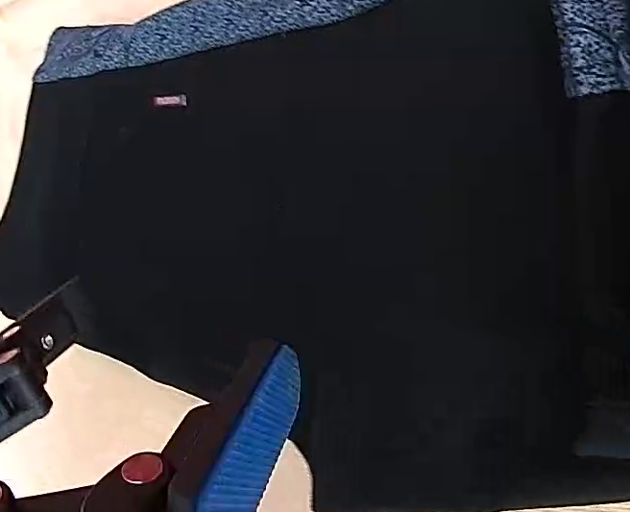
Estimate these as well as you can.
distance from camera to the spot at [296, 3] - 0.250 m
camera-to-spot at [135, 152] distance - 0.303 m
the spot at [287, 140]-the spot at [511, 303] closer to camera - the spot at [511, 303]
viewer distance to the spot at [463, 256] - 0.187 m
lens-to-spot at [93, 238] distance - 0.312 m
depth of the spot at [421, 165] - 0.206 m
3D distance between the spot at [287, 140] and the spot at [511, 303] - 0.121 m
